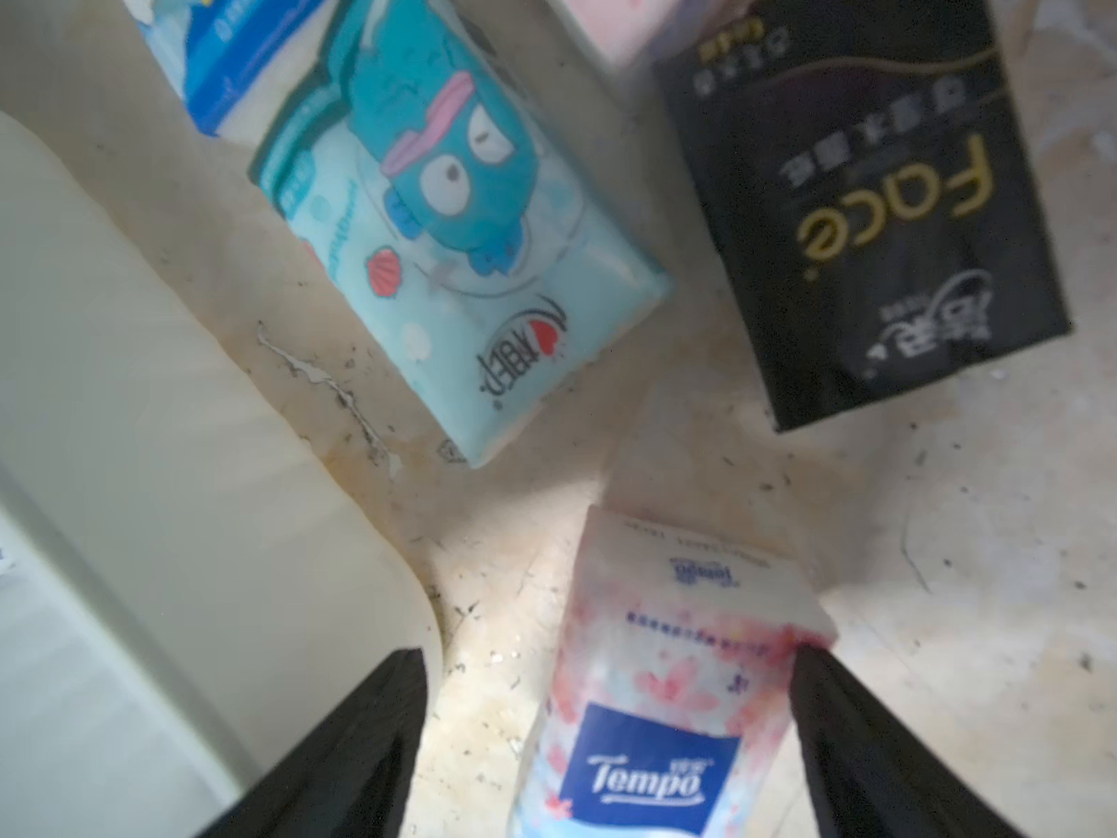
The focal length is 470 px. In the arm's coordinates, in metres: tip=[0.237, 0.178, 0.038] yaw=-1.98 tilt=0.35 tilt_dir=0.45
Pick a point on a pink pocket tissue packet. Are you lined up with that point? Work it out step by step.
Pink pocket tissue packet: pixel (660, 695)
Spot straight below the gripper: (592, 678)
Error right in the picture ≈ 0.015 m
Error up in the picture ≈ 0.006 m (measured parallel to the ground, though from here the point appears below the landing spot)
Picture right, in the arm's axes = (cos(yaw), sin(yaw)) = (cos(-1.98), sin(-1.98)) = (-0.398, -0.917)
Picture up, in the arm's axes = (-sin(yaw), cos(yaw)) = (0.917, -0.398)
Move = error right * picture right + error up * picture up = 0.015 * (-0.398, -0.917) + 0.006 * (0.917, -0.398) = (0.000, -0.016) m
New position = tip + move = (0.237, 0.178) + (0.000, -0.016) = (0.237, 0.162) m
Distance to move = sqrt(0.000^2 + (-0.016)^2) = 0.016 m
Lined up (within 0.02 m)? 0.016 < 0.02, so yes
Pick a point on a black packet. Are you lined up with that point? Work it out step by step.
Black packet: pixel (870, 218)
Spot straight below the gripper: (592, 678)
Error right in the picture ≈ 0.041 m
Error up in the picture ≈ 0.081 m
Picture right, in the arm's axes = (cos(yaw), sin(yaw)) = (cos(-1.98), sin(-1.98)) = (-0.398, -0.917)
Picture up, in the arm's axes = (-sin(yaw), cos(yaw)) = (0.917, -0.398)
Move = error right * picture right + error up * picture up = 0.041 * (-0.398, -0.917) + 0.081 * (0.917, -0.398) = (0.058, -0.070) m
New position = tip + move = (0.237, 0.178) + (0.058, -0.070) = (0.295, 0.108) m
Distance to move = sqrt(0.058^2 + (-0.070)^2) = 0.091 m
Lined up (within 0.02 m)? 0.091 >= 0.02, so no
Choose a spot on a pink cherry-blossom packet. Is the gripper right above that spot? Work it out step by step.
Pink cherry-blossom packet: pixel (674, 653)
Spot straight below the gripper: (592, 678)
Error right in the picture ≈ 0.017 m
Error up in the picture ≈ 0.014 m
Picture right, in the arm's axes = (cos(yaw), sin(yaw)) = (cos(-1.98), sin(-1.98)) = (-0.398, -0.917)
Picture up, in the arm's axes = (-sin(yaw), cos(yaw)) = (0.917, -0.398)
Move = error right * picture right + error up * picture up = 0.017 * (-0.398, -0.917) + 0.014 * (0.917, -0.398) = (0.006, -0.021) m
New position = tip + move = (0.237, 0.178) + (0.006, -0.021) = (0.243, 0.157) m
Distance to move = sqrt(0.006^2 + (-0.021)^2) = 0.022 m
Lined up (within 0.02 m)? 0.022 >= 0.02, so no
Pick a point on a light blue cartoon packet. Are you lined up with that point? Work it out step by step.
Light blue cartoon packet: pixel (456, 239)
Spot straight below the gripper: (592, 678)
Error right in the picture ≈ -0.024 m
Error up in the picture ≈ 0.079 m
Picture right, in the arm's axes = (cos(yaw), sin(yaw)) = (cos(-1.98), sin(-1.98)) = (-0.398, -0.917)
Picture up, in the arm's axes = (-sin(yaw), cos(yaw)) = (0.917, -0.398)
Move = error right * picture right + error up * picture up = -0.024 * (-0.398, -0.917) + 0.079 * (0.917, -0.398) = (0.082, -0.009) m
New position = tip + move = (0.237, 0.178) + (0.082, -0.009) = (0.319, 0.169) m
Distance to move = sqrt(0.082^2 + (-0.009)^2) = 0.082 m
Lined up (within 0.02 m)? 0.082 >= 0.02, so no
